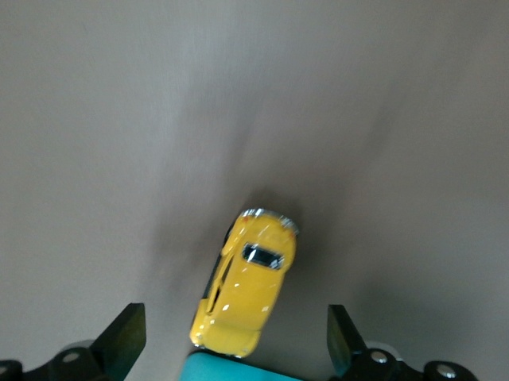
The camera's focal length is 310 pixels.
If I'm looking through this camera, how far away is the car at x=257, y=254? Approx. 17.8 cm.
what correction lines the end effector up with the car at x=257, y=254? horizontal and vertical 1.0 cm to the right; 2.6 cm up.
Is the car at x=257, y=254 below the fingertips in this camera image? No.
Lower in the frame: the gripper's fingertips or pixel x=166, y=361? Pixel x=166, y=361.
